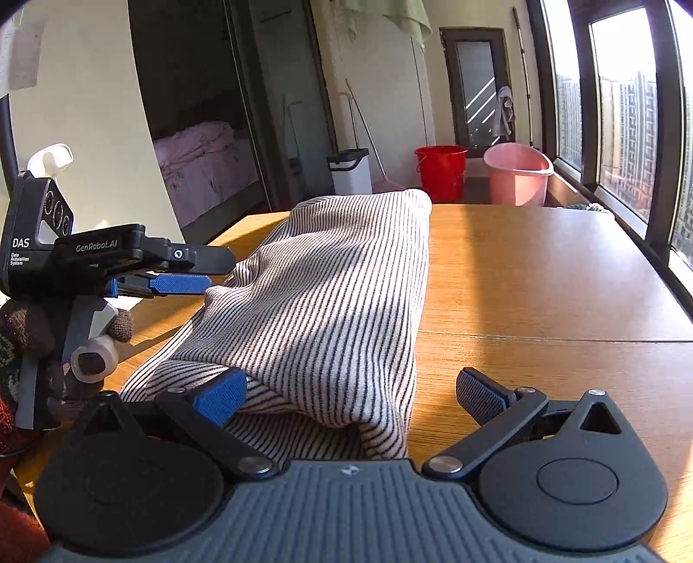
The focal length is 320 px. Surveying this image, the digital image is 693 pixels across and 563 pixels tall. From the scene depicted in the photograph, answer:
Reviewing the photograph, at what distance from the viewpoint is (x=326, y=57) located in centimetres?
182.4

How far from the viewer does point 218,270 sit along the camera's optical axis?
0.187m

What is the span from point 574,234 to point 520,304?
17.2 centimetres

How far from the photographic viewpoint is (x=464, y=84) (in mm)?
1779

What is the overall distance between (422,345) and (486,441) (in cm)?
16.1

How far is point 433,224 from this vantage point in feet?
1.268

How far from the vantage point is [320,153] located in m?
2.154

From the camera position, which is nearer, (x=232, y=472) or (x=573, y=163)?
(x=232, y=472)

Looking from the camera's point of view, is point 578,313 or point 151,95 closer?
point 578,313

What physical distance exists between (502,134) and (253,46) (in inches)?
66.58

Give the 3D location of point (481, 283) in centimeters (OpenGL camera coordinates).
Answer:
(11.6, 1.0, -27.0)

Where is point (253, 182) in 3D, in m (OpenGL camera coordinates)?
(-0.732, 0.836, -2.233)

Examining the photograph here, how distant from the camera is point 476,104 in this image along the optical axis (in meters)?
1.839

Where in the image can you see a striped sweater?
(328,295)

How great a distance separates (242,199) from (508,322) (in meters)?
2.216

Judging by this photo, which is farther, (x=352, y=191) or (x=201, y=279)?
(x=352, y=191)

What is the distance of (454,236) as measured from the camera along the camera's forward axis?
354mm

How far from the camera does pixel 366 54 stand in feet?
5.735
